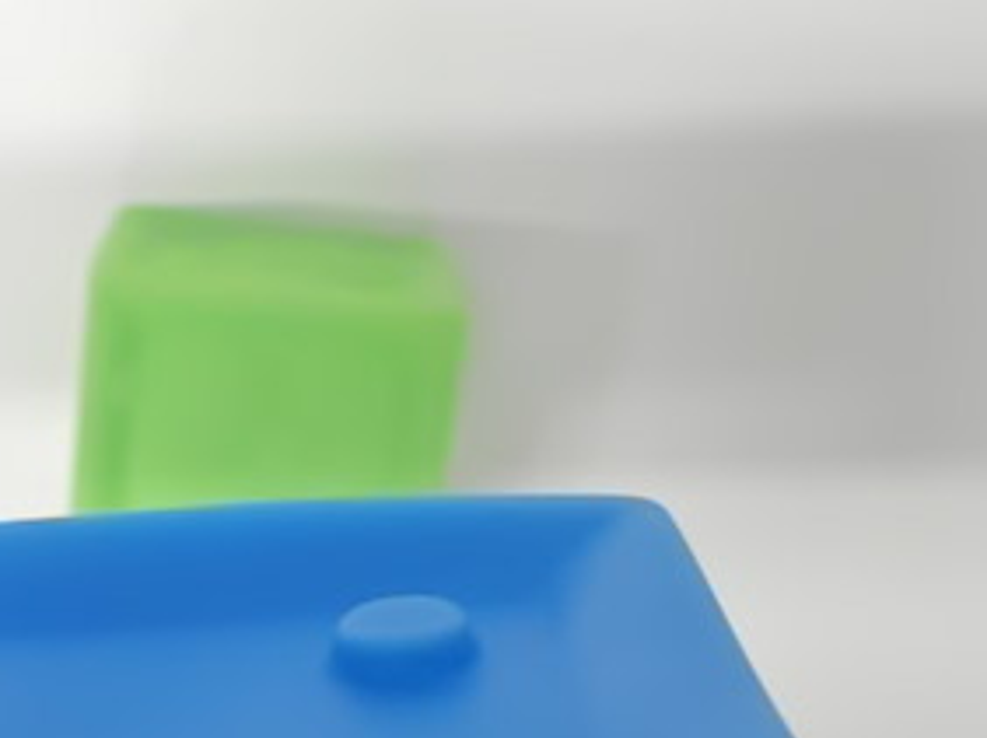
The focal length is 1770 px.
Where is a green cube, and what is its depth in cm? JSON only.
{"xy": [271, 358], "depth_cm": 25.5}
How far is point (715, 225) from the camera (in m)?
0.296
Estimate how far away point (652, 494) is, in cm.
31.3
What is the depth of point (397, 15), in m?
0.286
